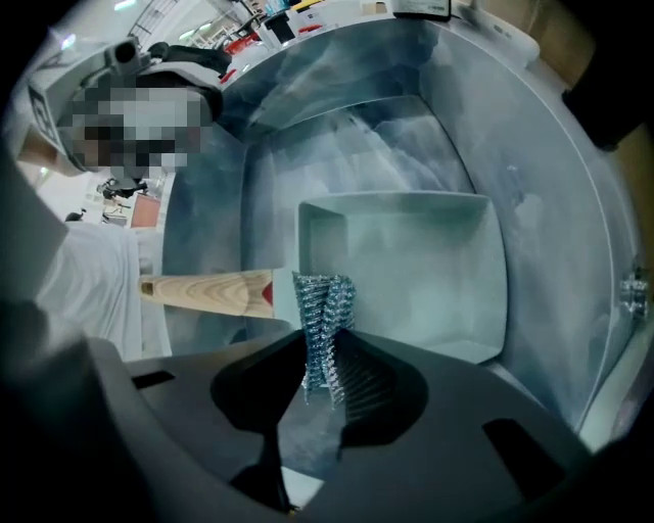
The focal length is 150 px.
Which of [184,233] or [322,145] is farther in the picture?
[322,145]

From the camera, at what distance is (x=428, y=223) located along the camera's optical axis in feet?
0.48

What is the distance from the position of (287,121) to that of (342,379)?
14.18 inches

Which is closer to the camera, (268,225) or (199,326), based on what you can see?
(199,326)

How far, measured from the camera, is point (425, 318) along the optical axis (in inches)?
5.54

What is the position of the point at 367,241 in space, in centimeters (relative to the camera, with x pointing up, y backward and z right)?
(1.5, -15.9, 4.4)

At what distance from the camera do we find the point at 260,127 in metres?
0.22

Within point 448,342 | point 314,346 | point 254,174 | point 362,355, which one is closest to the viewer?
point 362,355

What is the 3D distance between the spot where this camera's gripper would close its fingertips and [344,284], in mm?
39

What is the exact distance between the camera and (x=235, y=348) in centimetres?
6.4

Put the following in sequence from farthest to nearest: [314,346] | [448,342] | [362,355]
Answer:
[448,342] > [314,346] > [362,355]

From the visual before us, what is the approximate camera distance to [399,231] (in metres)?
0.15

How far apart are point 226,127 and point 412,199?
320 millimetres

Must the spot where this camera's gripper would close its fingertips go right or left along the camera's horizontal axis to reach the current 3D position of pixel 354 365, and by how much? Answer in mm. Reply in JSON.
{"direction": "right", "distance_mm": 24}

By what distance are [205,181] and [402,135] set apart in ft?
0.95

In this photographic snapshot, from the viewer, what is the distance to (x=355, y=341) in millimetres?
81

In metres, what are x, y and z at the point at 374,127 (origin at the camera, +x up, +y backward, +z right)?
(0.191, -0.183, 0.072)

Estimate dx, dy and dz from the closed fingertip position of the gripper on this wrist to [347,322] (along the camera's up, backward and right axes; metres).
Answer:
(0.005, 0.001, 0.023)

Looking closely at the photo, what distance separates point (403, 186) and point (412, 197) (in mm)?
44

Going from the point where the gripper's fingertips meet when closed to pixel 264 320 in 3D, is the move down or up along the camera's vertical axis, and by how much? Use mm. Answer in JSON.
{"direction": "down", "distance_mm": 42}

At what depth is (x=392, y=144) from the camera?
0.17m

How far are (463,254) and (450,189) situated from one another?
8.0cm

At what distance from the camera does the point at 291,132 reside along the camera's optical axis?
226 mm

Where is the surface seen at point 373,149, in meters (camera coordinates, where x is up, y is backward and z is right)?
(0.146, -0.181, 0.065)

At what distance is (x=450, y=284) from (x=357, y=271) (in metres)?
0.10

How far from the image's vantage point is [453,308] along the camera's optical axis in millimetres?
133

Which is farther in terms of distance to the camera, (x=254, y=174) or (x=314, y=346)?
(x=254, y=174)
